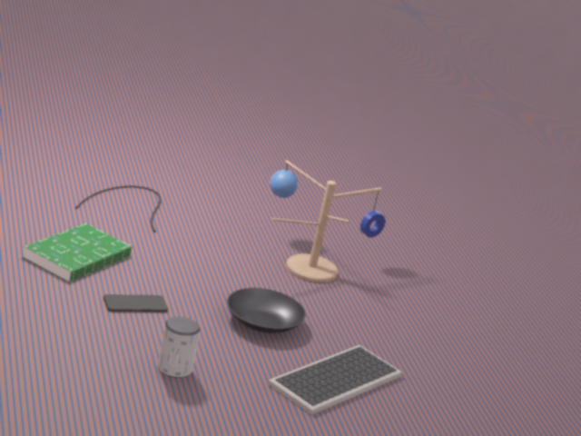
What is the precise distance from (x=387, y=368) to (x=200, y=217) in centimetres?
79.2

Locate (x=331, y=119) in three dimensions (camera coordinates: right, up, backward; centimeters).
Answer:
(13.7, 32.7, -439.1)

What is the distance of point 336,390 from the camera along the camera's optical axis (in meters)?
2.814

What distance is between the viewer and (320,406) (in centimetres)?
275.0

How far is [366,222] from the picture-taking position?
336.1cm

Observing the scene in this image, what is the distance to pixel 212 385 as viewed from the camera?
9.073 feet

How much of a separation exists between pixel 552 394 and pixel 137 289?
38.73 inches

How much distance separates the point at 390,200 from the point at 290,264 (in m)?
0.640

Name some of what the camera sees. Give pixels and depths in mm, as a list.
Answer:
- book [77, 252]: 3123 mm
- keyboard [334, 379]: 2853 mm

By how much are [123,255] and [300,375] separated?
1.970 ft

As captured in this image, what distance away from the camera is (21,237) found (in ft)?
10.480

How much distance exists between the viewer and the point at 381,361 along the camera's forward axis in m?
2.965

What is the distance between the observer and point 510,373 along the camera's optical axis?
3.065m

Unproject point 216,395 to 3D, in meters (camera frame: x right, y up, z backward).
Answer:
(-0.153, -0.367, -2.734)

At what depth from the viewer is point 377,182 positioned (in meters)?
3.970

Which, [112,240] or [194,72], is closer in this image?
[112,240]

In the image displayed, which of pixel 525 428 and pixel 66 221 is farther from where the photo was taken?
pixel 66 221
